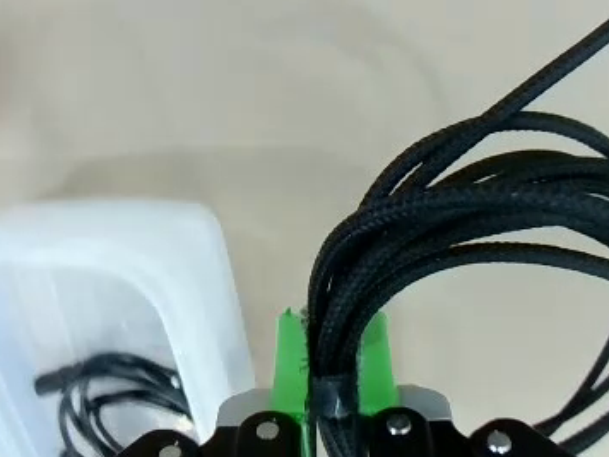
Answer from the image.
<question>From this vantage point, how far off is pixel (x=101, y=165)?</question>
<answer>Approximately 39.7 cm.</answer>
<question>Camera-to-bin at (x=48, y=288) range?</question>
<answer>Looks like 43.8 cm.</answer>
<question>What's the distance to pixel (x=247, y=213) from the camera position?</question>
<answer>Around 38.7 cm.</answer>
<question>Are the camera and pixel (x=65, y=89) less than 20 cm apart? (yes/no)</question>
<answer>no</answer>
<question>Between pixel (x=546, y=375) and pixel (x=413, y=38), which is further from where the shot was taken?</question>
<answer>My answer is pixel (x=546, y=375).</answer>
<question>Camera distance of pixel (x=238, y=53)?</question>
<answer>Pixel (x=238, y=53) sits about 34.4 cm away.</answer>
